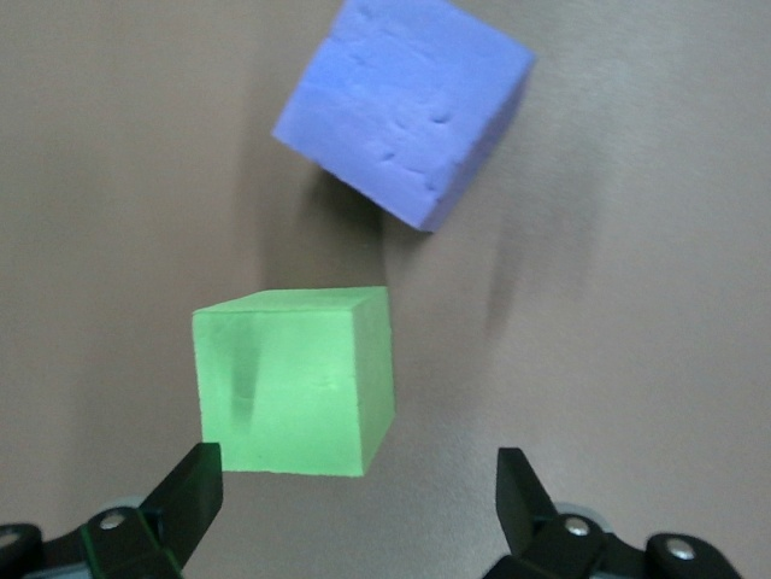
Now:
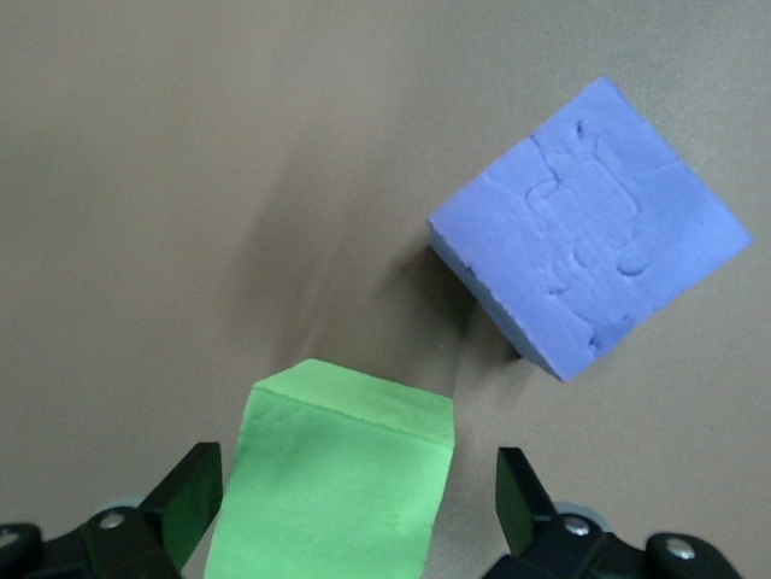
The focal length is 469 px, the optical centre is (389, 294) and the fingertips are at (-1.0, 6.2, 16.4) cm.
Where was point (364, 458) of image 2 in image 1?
[288, 340]
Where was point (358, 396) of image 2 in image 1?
[289, 301]
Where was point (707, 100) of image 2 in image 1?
out of view
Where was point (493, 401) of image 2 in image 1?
[419, 278]
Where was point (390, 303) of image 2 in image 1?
[313, 224]
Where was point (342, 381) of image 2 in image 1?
[282, 297]
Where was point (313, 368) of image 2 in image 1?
[260, 295]
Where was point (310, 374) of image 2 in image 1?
[253, 298]
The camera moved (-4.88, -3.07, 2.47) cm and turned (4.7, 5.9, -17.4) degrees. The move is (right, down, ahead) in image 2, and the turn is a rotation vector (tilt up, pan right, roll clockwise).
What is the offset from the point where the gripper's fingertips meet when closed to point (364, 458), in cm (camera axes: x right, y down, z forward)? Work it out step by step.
Same point in image 1: (288, 340)
Lens distortion: small
With the camera's turn undone = (288, 340) rotated by (-4.7, -5.9, 17.4) degrees = (220, 339)
Disparity in x = 220 - 364 = -144 px
Pixels from centre = 220 - 389 = -169 px
Depth = (focal length * move right - pixels from centre * move ahead) / disparity = (469 * (-4.88) - (-169) * 2.47) / (-144) = (-2288.72 - (-417.43)) / (-144) = -1871.29 / (-144) = 13.0 cm
Right of the camera = (x - centre x) * depth / focal length = (364 - 389) * 13.0 / 469 = -0.7 cm
Down from the camera = (y - centre y) * depth / focal length = (458 - 294) * 13.0 / 469 = 4.5 cm
Offset = (right, down, depth) - fingertips = (-0.7, 4.5, 13.0) - (-1.0, 6.2, 16.4) = (0.3, -1.7, -3.4) cm
If I closed now, would that point be between the fingertips? no
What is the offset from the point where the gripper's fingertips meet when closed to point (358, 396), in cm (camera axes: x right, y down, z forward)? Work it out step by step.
Same point in image 1: (289, 301)
Lens distortion: small
With the camera's turn undone = (289, 301) rotated by (-4.7, -5.9, 17.4) degrees = (234, 301)
Disparity in x = 234 - 358 = -124 px
Pixels from centre = 234 - 389 = -155 px
Depth = (focal length * move right - pixels from centre * move ahead) / disparity = (469 * (-4.88) - (-155) * 2.47) / (-124) = (-2288.72 - (-382.85)) / (-124) = -1905.87 / (-124) = 15.4 cm
Right of the camera = (x - centre x) * depth / focal length = (358 - 389) * 15.4 / 469 = -1.0 cm
Down from the camera = (y - centre y) * depth / focal length = (396 - 294) * 15.4 / 469 = 3.3 cm
Offset = (right, down, depth) - fingertips = (-1.0, 3.3, 15.4) - (-1.0, 6.2, 16.4) = (0.0, -2.9, -1.0) cm
If I closed now, would that point be between the fingertips? no
